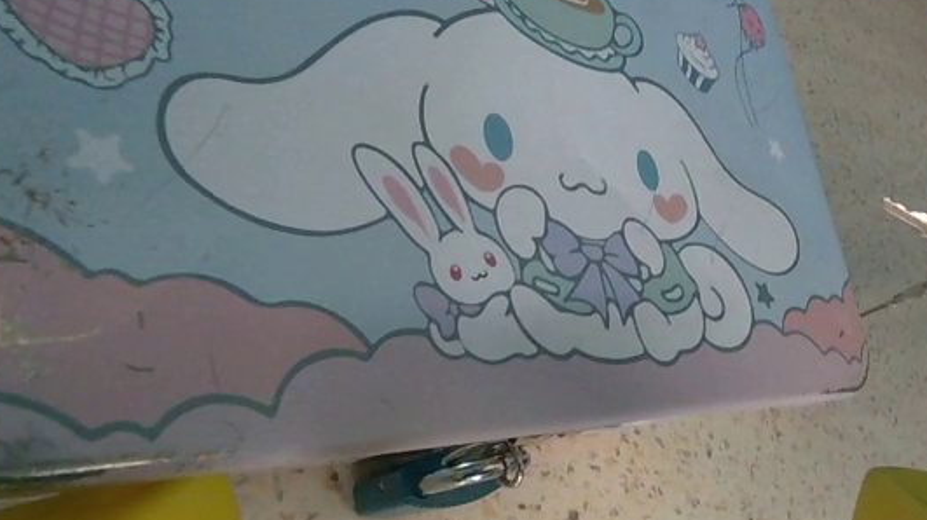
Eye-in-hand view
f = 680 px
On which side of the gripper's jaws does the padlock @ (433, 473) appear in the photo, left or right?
left
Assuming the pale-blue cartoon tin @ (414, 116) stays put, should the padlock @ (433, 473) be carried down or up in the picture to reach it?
up
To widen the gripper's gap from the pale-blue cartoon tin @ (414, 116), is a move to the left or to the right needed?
right
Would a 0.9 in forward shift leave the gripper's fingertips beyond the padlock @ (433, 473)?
no
